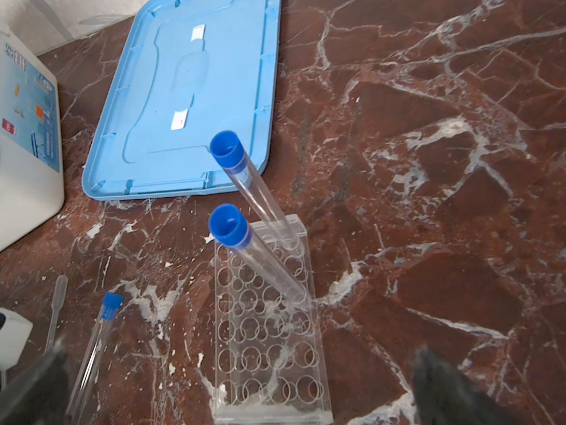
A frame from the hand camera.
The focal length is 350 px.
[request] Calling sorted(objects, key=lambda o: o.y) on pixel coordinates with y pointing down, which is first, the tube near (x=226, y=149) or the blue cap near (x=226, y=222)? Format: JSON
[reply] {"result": "the tube"}
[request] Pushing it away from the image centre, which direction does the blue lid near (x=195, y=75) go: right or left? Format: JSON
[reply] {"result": "left"}
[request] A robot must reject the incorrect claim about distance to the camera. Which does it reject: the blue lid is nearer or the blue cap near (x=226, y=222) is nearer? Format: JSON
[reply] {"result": "the blue lid is nearer"}
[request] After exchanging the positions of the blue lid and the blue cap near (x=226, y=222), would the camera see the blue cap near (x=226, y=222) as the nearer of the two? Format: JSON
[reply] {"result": "no"}
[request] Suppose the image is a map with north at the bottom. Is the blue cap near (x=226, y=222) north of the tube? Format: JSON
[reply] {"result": "yes"}
